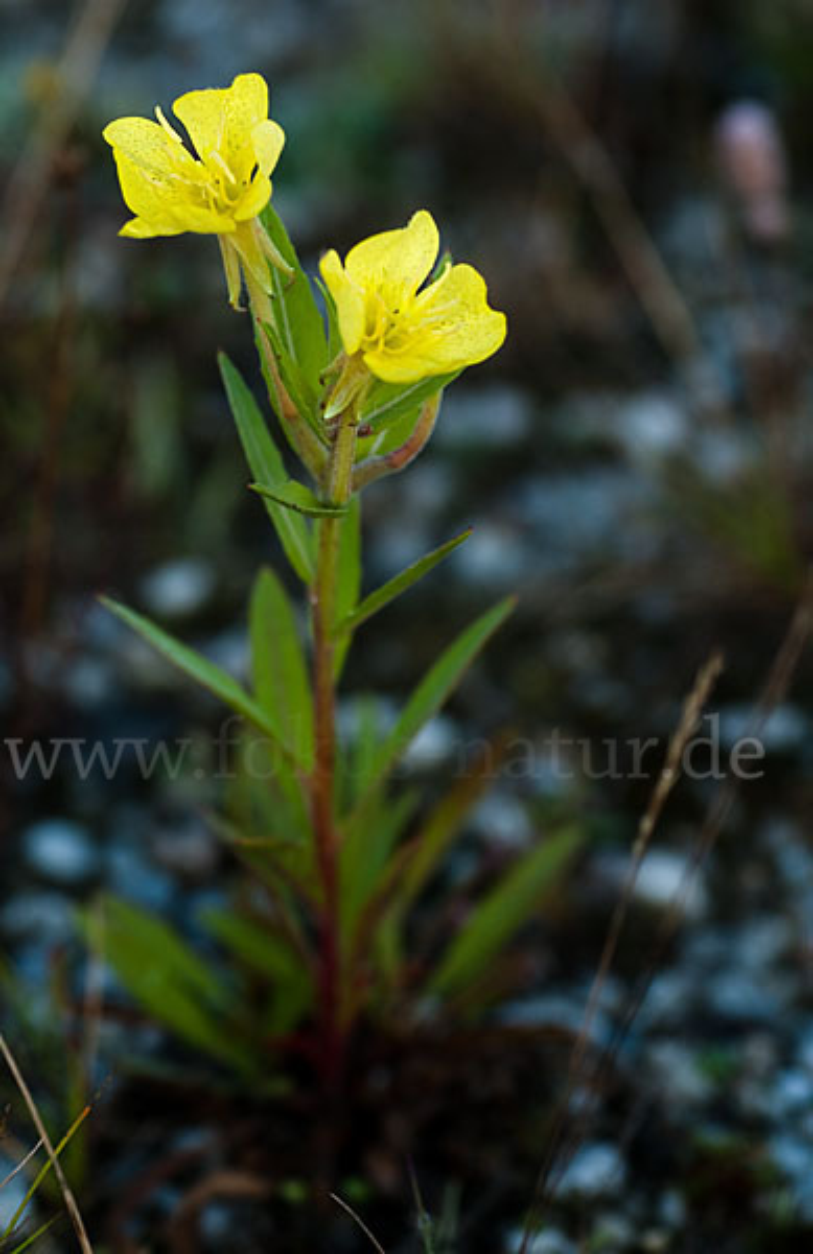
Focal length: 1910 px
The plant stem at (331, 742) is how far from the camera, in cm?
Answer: Its depth is about 53.8 centimetres.
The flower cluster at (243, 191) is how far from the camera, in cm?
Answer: Its depth is about 46.1 centimetres.
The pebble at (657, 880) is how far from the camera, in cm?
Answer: Its depth is about 69.3 centimetres.
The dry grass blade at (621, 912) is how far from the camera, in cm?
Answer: Its depth is about 53.4 centimetres.
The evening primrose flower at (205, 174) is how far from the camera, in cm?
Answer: Its depth is about 46.2 centimetres.
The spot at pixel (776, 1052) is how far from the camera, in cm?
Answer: Its depth is about 63.8 centimetres.
